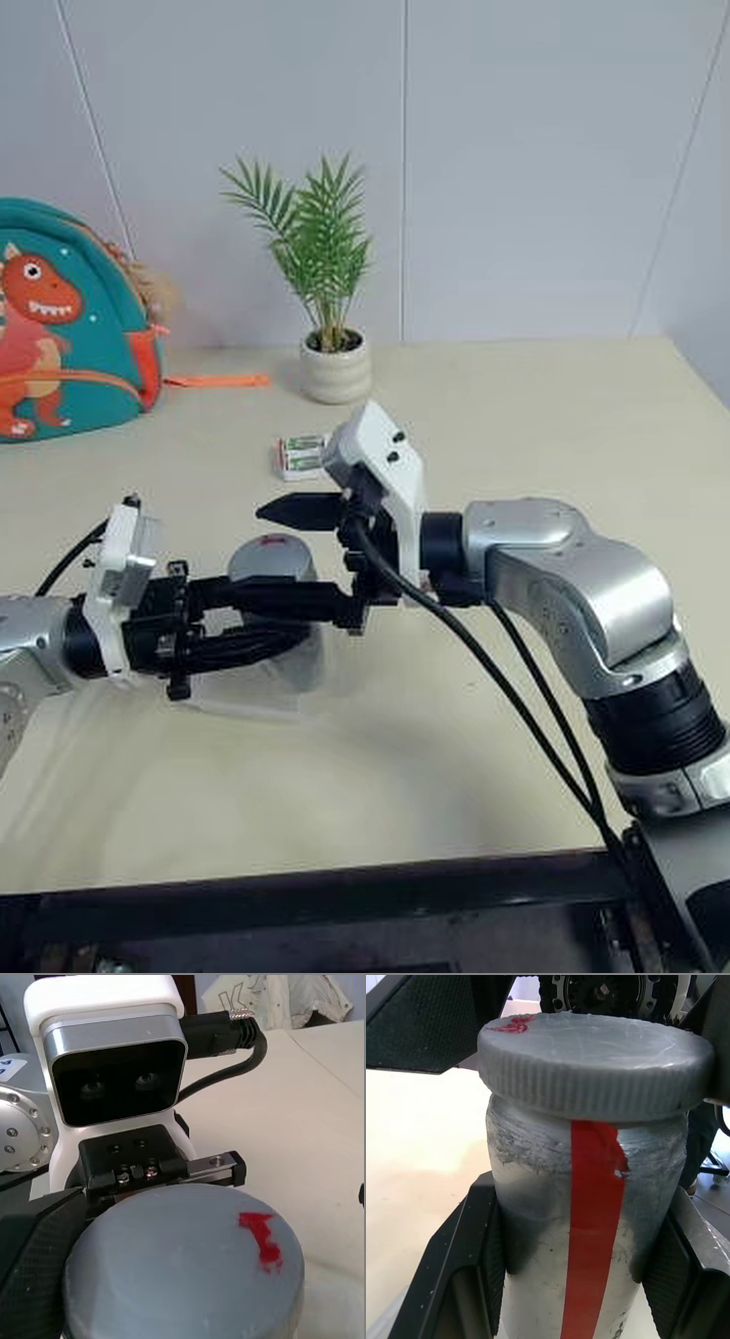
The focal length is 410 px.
Checking: how far is the lid at (181, 1291) from my camera right now? Use inches. Roughly is fine.
3 in
What distance is pixel (168, 1165) from the camera at? Use inches. Roughly is fine.
6 in
Under 4.3 in from the camera, pixel (147, 1150)? Reply YES or NO.
NO
Pixel (28, 1251) nearer to the lens than pixel (318, 1003)? Reply YES or NO.
YES
Given pixel (87, 1243) and pixel (28, 1156), return the one closer to the camera.
pixel (87, 1243)
